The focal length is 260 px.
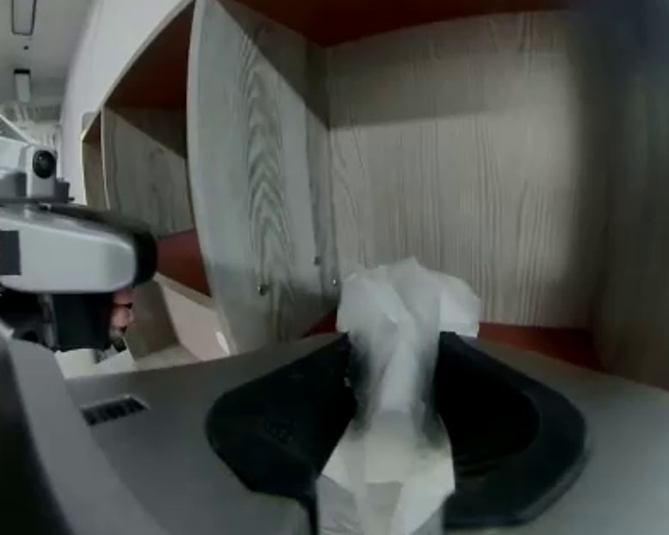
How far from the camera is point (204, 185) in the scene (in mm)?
152

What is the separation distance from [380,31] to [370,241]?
0.628 ft

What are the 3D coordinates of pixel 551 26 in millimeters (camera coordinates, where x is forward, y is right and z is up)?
(86, 144, 167)

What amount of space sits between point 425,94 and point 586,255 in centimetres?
18.1

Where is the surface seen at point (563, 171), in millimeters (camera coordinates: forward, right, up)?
(124, 158, 61)

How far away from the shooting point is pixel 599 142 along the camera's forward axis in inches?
3.96

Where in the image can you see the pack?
(401, 332)

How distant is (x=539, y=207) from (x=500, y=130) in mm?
66

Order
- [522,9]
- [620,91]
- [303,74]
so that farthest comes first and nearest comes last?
[303,74] > [522,9] > [620,91]

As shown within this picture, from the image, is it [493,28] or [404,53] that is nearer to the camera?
[493,28]

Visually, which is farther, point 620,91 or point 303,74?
point 303,74

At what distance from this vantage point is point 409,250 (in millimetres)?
219

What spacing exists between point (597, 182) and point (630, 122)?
0.172 ft

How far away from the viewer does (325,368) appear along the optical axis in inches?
3.57

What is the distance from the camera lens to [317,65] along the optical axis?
0.20 meters

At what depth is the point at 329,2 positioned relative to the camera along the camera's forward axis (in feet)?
0.42

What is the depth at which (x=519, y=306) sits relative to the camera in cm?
18.1

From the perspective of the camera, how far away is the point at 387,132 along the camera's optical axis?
19.1 cm
